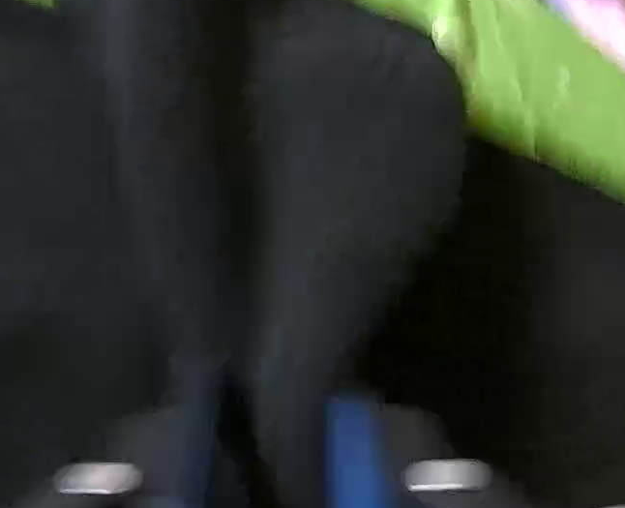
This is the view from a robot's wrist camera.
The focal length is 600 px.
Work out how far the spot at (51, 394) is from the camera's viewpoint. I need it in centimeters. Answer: 12.1 cm.
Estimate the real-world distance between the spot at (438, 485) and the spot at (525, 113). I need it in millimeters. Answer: 285 mm.
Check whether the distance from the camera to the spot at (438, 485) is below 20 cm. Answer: Yes.
